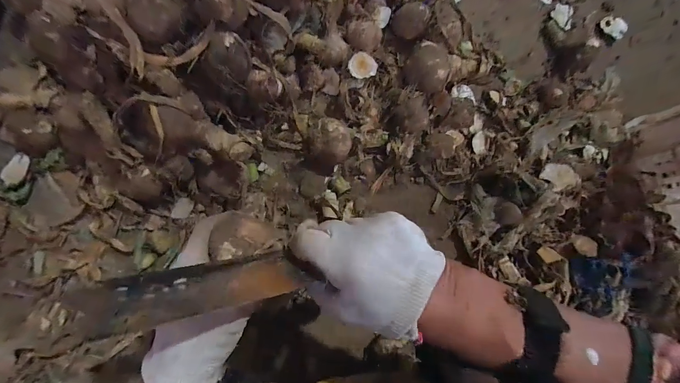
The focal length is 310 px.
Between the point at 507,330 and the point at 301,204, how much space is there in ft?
0.981

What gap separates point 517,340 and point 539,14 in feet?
1.751

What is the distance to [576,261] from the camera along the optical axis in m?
0.414

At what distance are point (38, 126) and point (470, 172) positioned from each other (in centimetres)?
57.5

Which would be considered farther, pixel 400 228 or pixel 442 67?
pixel 442 67

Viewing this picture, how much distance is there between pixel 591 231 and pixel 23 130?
2.429ft

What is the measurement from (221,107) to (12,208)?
306mm

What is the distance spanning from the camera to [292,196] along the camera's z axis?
0.438 metres

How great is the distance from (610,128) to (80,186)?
2.527ft

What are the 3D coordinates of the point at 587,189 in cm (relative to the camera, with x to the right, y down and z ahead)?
(36.2, -0.3, 44.7)

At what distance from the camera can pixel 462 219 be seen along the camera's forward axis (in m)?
0.458

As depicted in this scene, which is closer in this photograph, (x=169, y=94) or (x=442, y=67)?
(x=169, y=94)

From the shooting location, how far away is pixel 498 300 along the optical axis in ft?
0.664

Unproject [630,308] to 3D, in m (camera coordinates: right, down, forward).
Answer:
(0.387, 0.156, 0.407)

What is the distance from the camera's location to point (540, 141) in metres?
0.455

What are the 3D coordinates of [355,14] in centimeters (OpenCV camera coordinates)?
(2.3, -26.1, 45.0)

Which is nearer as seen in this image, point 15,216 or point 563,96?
point 15,216

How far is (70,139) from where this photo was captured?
1.268 feet

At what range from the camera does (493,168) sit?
0.447m

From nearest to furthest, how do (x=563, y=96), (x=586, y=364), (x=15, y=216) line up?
(x=586, y=364) < (x=15, y=216) < (x=563, y=96)

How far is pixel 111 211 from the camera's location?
410 millimetres

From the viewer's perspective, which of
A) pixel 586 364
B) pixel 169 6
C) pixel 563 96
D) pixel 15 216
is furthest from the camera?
pixel 563 96

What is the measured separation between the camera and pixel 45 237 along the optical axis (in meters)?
0.401
